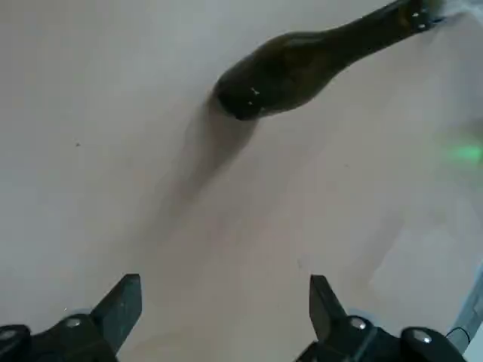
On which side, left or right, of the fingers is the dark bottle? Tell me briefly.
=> My answer: right.
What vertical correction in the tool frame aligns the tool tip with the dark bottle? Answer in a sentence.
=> Nudge it 0.154 meters up.
